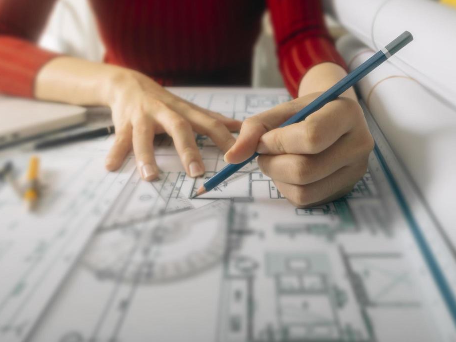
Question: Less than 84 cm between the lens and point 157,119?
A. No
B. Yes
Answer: B. Yes

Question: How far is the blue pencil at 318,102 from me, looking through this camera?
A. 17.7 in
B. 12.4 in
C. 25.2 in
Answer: B. 12.4 in

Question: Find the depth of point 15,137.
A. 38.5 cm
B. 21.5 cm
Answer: A. 38.5 cm

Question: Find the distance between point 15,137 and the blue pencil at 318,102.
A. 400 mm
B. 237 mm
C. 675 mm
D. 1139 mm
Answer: B. 237 mm

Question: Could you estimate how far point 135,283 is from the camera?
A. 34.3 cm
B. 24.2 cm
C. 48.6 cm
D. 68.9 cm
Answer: B. 24.2 cm

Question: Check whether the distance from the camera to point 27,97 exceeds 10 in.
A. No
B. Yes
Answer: B. Yes

